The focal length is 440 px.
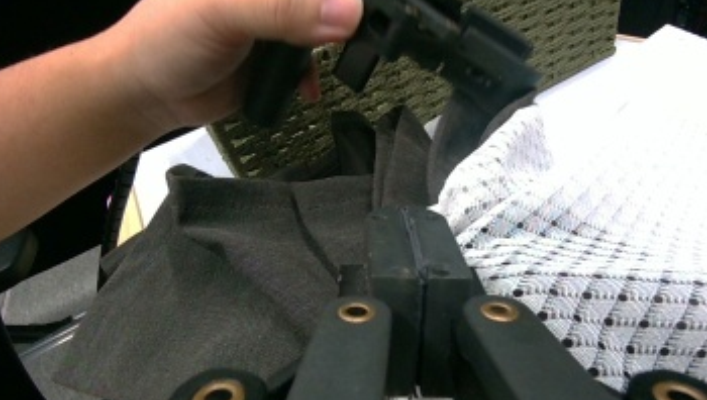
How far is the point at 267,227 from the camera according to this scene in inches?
12.19

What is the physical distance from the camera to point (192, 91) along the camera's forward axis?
21.0cm

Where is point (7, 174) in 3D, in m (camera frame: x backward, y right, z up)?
(-0.226, -0.177, 0.013)

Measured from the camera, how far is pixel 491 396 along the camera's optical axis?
0.057 metres

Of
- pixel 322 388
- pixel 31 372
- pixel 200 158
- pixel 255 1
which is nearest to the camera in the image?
pixel 322 388

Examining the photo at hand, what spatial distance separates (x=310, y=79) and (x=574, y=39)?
282 millimetres

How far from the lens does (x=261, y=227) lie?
310 mm

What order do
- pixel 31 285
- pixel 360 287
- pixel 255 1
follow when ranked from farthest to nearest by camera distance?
pixel 31 285, pixel 255 1, pixel 360 287

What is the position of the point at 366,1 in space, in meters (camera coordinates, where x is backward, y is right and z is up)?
(-0.180, 0.005, 0.080)

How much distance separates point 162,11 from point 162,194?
0.299m

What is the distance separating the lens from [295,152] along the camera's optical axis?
0.323 m

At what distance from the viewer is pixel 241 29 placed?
0.184 metres

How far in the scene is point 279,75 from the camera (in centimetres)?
22.9

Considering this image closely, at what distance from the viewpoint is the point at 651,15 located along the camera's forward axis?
134.5cm

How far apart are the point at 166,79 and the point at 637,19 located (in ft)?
5.319

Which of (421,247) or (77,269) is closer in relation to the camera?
(421,247)

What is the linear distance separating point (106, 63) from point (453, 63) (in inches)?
6.25

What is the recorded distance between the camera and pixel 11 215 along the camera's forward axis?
0.243m

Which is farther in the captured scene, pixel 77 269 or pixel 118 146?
pixel 77 269

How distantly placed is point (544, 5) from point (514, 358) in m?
0.383

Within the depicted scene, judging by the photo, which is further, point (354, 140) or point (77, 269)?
point (77, 269)

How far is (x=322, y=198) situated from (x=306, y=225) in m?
0.022

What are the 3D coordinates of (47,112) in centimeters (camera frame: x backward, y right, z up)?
(-21.6, -14.8, 4.2)
